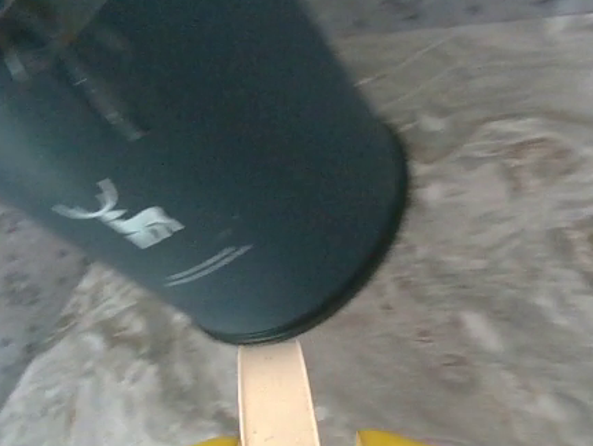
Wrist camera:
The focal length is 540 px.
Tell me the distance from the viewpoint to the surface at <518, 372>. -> The surface at <518, 372> sits about 28.9 centimetres away.
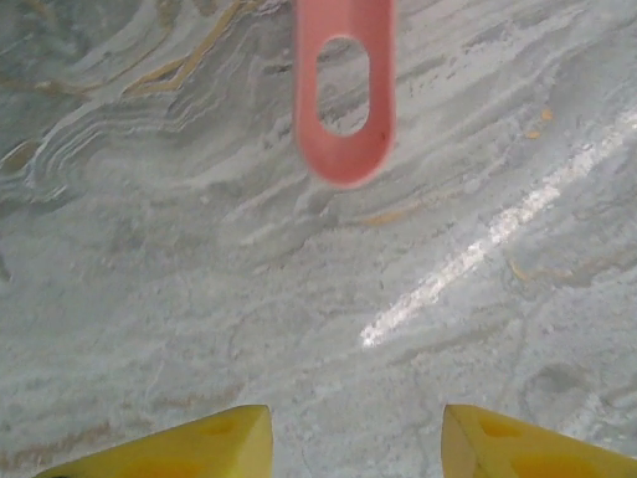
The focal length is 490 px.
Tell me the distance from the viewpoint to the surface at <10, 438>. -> The surface at <10, 438> sits about 19.2 centimetres away.
